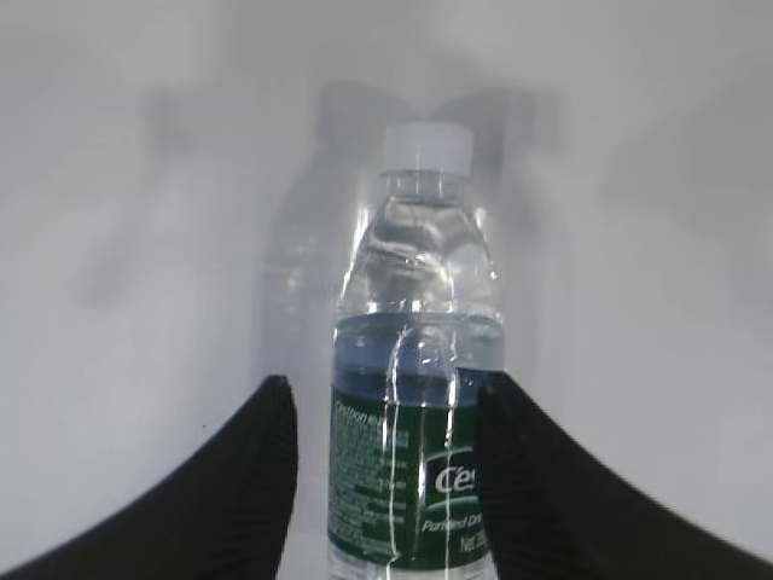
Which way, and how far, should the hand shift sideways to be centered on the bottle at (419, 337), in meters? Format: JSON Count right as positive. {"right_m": 0.013}
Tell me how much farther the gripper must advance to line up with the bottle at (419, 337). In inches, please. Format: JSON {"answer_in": 2.6}
